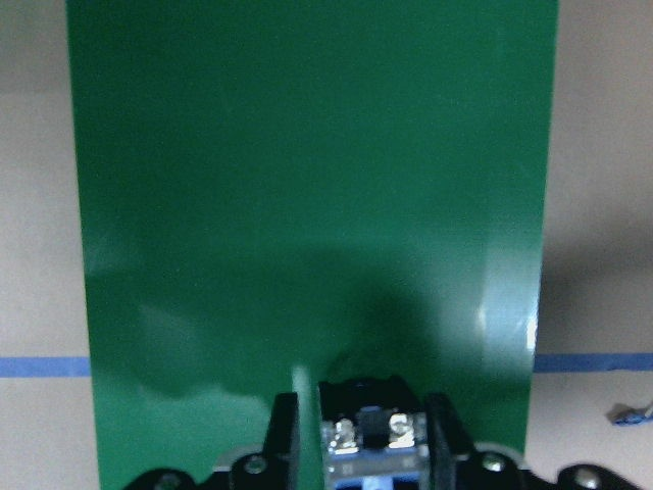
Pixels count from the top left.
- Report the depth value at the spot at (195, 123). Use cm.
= 14.6
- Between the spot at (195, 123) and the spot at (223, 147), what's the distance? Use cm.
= 1.1
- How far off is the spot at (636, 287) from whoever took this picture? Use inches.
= 9.6
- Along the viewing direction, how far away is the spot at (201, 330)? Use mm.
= 155
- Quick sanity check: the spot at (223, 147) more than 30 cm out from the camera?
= No
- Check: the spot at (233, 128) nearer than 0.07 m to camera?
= No
